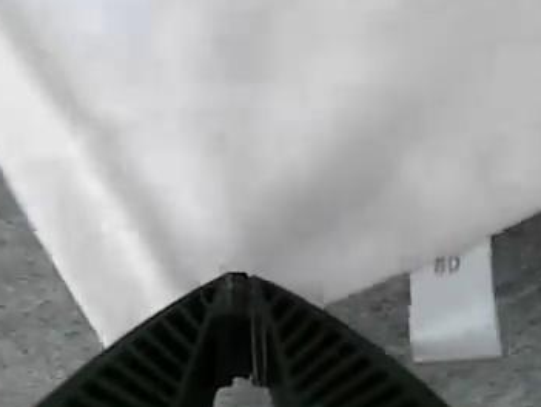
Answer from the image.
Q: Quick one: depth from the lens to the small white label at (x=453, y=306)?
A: Approximately 6.8in
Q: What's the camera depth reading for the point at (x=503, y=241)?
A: Approximately 6.1in
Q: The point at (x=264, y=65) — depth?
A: Approximately 4.8in
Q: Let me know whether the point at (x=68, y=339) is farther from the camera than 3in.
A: Yep
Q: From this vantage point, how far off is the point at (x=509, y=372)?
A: Approximately 7.7in
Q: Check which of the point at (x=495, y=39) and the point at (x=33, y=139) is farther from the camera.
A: The point at (x=33, y=139)
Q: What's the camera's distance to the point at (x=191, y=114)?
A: Approximately 5.1in
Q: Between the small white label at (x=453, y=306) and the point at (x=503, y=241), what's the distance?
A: Approximately 1.0in
